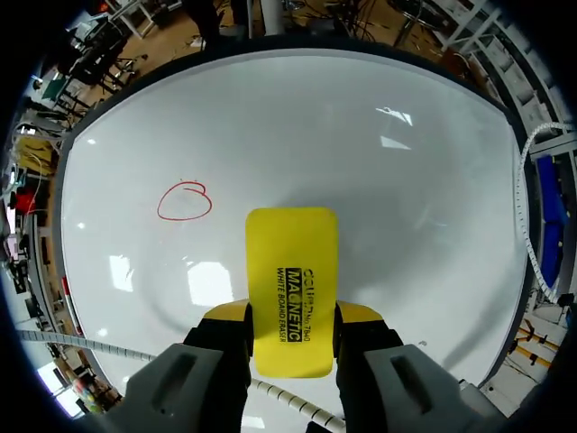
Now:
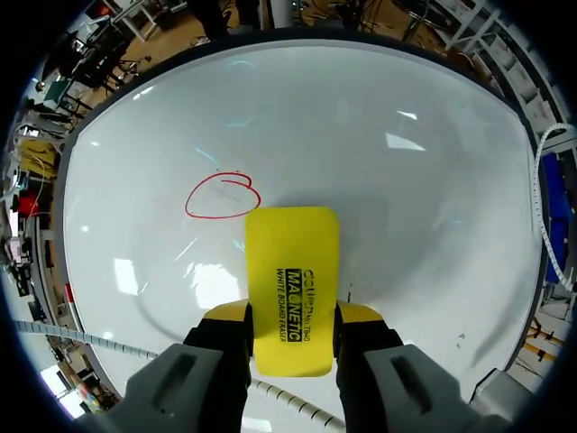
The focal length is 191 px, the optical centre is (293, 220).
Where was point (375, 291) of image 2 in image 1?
hidden
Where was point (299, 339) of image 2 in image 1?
moved
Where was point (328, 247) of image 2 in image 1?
moved
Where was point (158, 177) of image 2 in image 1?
[154, 182]
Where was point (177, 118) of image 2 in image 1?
[171, 127]
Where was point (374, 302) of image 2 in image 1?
hidden
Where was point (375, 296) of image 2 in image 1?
hidden
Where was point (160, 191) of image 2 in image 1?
[157, 196]
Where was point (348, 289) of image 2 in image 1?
hidden
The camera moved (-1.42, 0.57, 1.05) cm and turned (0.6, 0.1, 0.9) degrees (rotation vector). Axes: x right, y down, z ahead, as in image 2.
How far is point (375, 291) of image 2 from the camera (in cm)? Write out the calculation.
Same point in image 1: hidden, so can't triangulate
Depth by eye ≈ 11.9 cm
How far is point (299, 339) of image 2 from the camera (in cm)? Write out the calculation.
Same point in image 1: it moved, so can't triangulate
Depth by eye ≈ 8.7 cm
